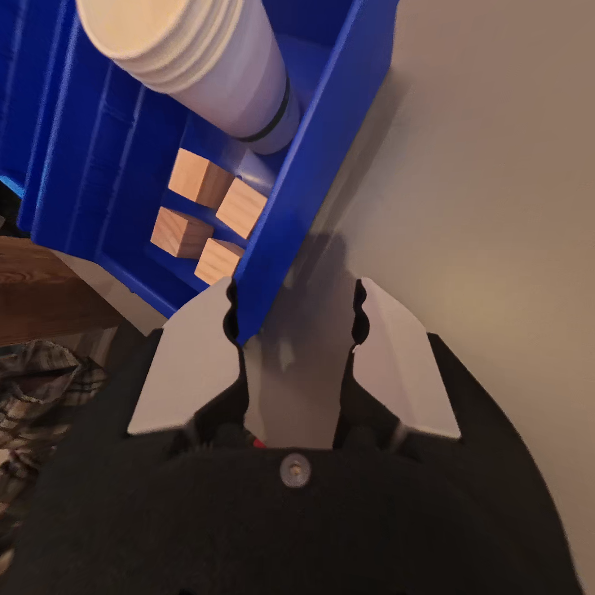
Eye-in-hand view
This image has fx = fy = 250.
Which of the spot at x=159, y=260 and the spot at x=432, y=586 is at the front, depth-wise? The spot at x=432, y=586.
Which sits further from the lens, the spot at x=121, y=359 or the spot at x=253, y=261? The spot at x=121, y=359, it's more distant.
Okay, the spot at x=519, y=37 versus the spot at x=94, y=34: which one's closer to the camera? The spot at x=94, y=34 is the nearer one.
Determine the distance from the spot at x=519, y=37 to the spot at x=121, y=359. Roughly 58.8 centimeters in a straight line.
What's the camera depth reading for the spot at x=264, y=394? Its depth is about 26.8 centimeters.
